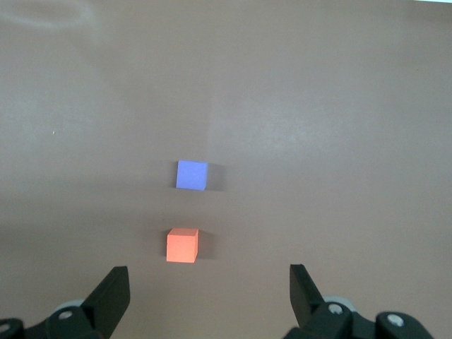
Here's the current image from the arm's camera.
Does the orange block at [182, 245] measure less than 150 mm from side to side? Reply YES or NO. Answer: YES
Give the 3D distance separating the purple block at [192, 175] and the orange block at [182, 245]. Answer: approx. 157 mm
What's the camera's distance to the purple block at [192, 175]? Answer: approx. 592 mm
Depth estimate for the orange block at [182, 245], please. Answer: approx. 604 mm
